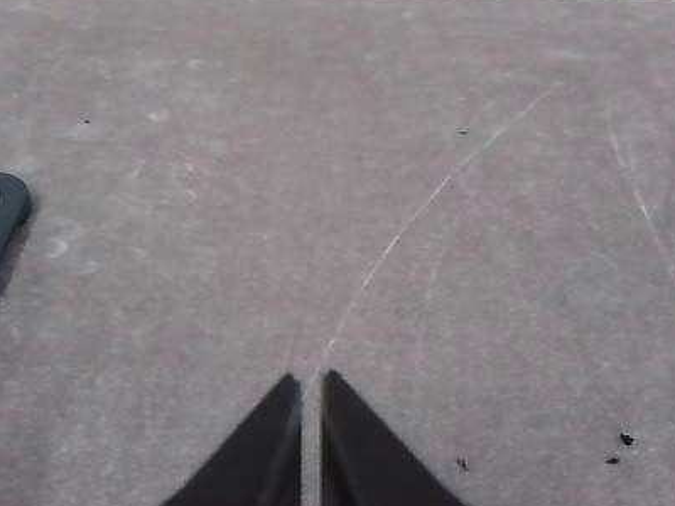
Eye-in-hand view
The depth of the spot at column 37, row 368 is 27.9 cm.
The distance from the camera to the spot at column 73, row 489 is 24.0 cm.
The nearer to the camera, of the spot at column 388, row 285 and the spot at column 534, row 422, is the spot at column 534, row 422.
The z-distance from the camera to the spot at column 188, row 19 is 58.7 cm.
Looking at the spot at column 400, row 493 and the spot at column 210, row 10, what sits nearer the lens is the spot at column 400, row 493.
